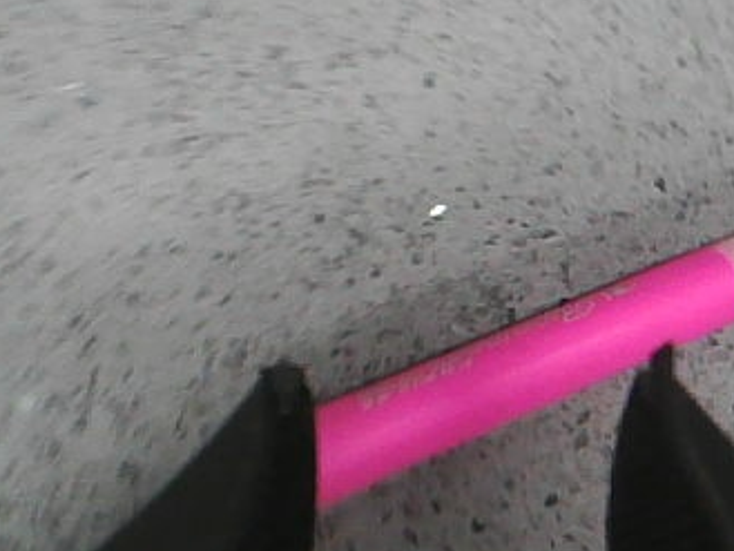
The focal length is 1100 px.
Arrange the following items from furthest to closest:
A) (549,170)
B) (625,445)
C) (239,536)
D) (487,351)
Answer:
(549,170), (487,351), (625,445), (239,536)

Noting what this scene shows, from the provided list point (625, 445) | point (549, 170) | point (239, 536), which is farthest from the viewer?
point (549, 170)

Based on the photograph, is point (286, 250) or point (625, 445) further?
point (286, 250)

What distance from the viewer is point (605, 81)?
0.748ft

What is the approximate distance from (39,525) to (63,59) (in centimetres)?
9.1

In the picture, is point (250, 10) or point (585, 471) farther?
point (250, 10)

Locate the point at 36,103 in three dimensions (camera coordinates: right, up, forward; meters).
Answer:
(-0.067, 0.035, 0.229)

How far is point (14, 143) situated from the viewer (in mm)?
227

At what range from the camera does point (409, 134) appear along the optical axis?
0.740 ft

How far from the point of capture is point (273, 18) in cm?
23.4

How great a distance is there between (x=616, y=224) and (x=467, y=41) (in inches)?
2.01

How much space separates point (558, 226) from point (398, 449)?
0.183ft

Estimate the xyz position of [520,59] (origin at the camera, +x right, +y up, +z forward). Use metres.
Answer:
(0.033, 0.046, 0.230)

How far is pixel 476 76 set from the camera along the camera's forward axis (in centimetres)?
22.9

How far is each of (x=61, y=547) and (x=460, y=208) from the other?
0.307 ft

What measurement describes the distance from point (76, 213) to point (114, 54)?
0.035 m

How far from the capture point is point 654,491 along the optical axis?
0.100m

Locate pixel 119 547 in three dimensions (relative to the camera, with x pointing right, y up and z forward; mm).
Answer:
(-17, -19, 83)

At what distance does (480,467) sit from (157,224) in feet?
0.256

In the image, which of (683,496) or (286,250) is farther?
(286,250)

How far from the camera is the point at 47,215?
22.2cm

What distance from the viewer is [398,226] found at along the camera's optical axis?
22.0cm

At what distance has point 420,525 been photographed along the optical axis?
0.205m
